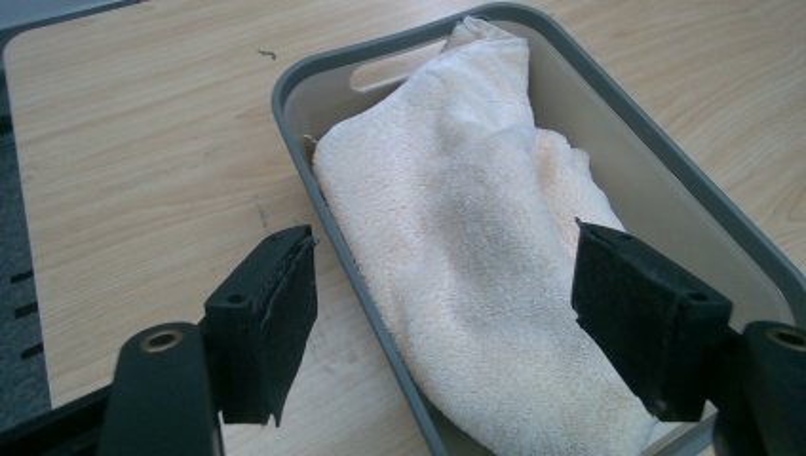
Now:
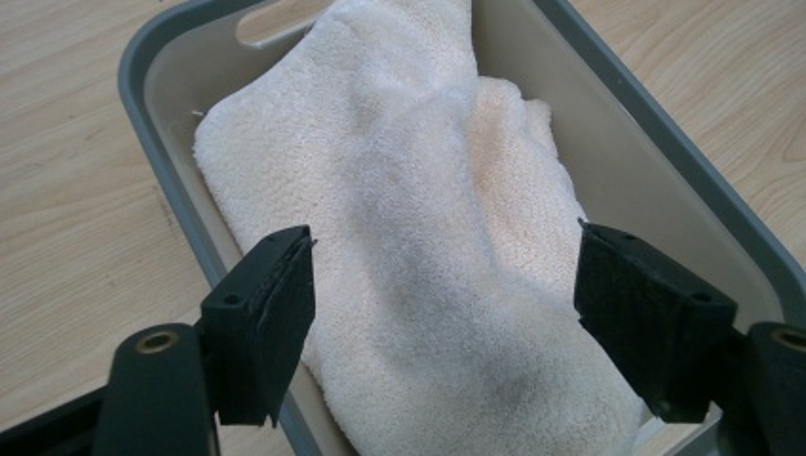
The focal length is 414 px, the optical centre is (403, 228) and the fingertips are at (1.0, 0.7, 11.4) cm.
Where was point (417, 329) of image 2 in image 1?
[495, 292]
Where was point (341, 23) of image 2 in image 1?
[432, 76]
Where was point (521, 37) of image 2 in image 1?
[567, 100]
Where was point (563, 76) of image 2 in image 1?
[600, 130]
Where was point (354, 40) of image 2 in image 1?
[442, 89]
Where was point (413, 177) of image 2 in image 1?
[496, 178]
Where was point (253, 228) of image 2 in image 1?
[359, 216]
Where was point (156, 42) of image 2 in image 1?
[298, 78]
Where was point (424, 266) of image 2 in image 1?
[504, 239]
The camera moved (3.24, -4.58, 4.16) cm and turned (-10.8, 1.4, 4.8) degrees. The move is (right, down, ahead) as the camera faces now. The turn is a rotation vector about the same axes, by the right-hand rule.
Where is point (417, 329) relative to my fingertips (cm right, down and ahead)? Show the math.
Same point in image 1: (495, 292)
Lens distortion: small
Without the rotation = (495, 292) rotated by (10.8, -1.4, -4.8) degrees = (485, 206)
Shift in y = 206 - 329 = -123 px
Pixels from centre = 206 - 228 = -22 px
Depth = (focal length × move down - pixels from centre × move ahead) / shift = (414 × (-4.58) - (-22) × 4.16) / (-123) = (-1896.12 - (-91.52)) / (-123) = -1804.6 / (-123) = 14.7 cm
Right of the camera = (x - centre x) × depth / focal length = (417 - 403) × 14.7 / 414 = 0.5 cm
Down from the camera = (y - centre y) × depth / focal length = (329 - 228) × 14.7 / 414 = 3.6 cm
From the fingertips = (right, down, depth) - fingertips = (0.5, 3.6, 14.7) - (1.0, 0.7, 11.4) = (-0.5, 2.9, 3.3) cm
Would closing now pinch that exact spot? no
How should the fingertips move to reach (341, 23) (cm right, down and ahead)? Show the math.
Same point in image 1: (432, 76)
Lens distortion: small
Without the rotation = (432, 76) rotated by (10.8, -1.4, -4.8) degrees = (407, -22)
Shift in x = 407 - 341 = 66 px
Pixels from centre = 407 - 403 = 4 px
Depth = (focal length × move right - pixels from centre × move ahead) / shift = (414 × 3.24 - 4 × 4.16) / 66 = (1341.36 - 16.64) / 66 = 1324.72 / 66 = 20.1 cm
Right of the camera = (x - centre x) × depth / focal length = (341 - 403) × 20.1 / 414 = -3.0 cm
Down from the camera = (y - centre y) × depth / focal length = (23 - 228) × 20.1 / 414 = -10.0 cm
From the fingertips = (right, down, depth) - fingertips = (-3.0, -10.0, 20.1) - (1.0, 0.7, 11.4) = (-4.0, -10.7, 8.7) cm
Would closing now pinch that exact spot? no
